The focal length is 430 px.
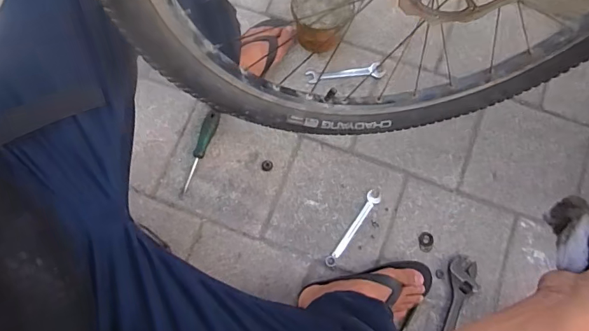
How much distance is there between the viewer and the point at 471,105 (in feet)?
2.023

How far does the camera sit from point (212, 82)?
1.540ft

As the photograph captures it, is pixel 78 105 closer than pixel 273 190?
Yes

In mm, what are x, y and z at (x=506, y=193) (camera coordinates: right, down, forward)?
(464, 61, 943)

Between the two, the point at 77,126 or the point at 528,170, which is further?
the point at 528,170

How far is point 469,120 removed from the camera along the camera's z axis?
96.1 centimetres

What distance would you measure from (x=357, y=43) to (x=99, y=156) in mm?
680

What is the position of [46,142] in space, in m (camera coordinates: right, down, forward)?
(-0.278, -0.026, 0.483)

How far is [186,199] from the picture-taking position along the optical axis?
36.23 inches

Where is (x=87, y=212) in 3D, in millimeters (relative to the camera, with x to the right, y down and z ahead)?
(-227, 51, 472)

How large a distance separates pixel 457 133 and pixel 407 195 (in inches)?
7.00

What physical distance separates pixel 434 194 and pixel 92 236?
704mm

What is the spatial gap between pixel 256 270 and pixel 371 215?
26.9cm

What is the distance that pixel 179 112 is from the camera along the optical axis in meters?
0.963

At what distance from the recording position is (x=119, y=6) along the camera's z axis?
0.368m

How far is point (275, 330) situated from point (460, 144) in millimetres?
679

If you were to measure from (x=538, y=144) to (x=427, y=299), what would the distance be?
1.416ft

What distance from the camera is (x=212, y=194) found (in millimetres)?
922

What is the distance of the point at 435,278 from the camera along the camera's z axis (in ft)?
2.958

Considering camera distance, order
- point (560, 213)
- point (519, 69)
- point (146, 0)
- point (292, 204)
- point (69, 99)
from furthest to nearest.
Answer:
point (292, 204) > point (519, 69) > point (69, 99) > point (560, 213) > point (146, 0)

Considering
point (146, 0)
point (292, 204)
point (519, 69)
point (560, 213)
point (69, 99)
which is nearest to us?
point (146, 0)

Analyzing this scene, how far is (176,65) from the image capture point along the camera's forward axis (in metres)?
0.438

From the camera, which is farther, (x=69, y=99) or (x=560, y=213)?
(x=69, y=99)
